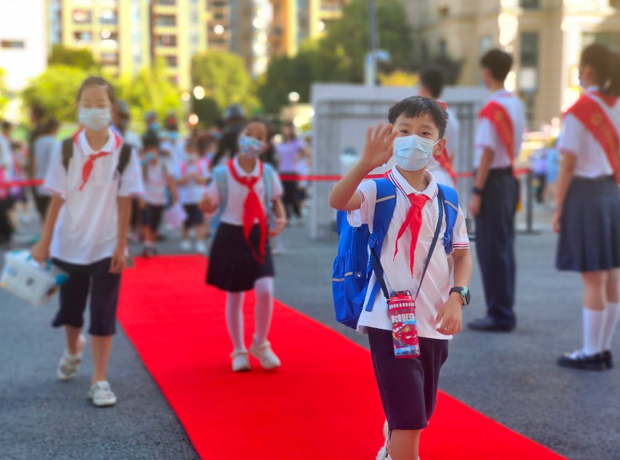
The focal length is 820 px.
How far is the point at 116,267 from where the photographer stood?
181 inches

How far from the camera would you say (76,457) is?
381 cm

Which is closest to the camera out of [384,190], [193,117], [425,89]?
[384,190]

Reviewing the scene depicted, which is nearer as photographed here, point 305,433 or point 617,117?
point 305,433

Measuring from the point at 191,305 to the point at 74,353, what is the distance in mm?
2299

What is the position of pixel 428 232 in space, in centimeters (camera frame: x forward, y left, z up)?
(303, -44, -1)

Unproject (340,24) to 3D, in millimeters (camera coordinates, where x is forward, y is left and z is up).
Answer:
(67348, -2471, 16858)

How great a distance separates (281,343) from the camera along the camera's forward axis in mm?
5884

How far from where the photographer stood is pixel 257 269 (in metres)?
5.14

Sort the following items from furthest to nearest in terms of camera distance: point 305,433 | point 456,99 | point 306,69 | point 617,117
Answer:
1. point 306,69
2. point 456,99
3. point 617,117
4. point 305,433

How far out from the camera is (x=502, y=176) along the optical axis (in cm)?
635

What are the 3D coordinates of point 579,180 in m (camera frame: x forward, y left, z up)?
(5.33, -1.75, 0.32)

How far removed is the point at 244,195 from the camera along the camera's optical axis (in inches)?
203

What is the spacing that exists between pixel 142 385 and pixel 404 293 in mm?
2555

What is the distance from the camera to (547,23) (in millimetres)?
60974

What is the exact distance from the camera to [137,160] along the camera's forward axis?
4780mm

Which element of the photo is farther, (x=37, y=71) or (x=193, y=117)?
(x=37, y=71)

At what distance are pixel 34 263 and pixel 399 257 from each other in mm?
2495

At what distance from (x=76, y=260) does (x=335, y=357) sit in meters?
1.84

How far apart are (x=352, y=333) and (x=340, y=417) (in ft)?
7.00

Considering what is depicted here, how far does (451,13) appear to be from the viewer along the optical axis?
6519 centimetres

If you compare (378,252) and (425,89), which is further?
(425,89)

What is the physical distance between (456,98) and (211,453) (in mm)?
9858
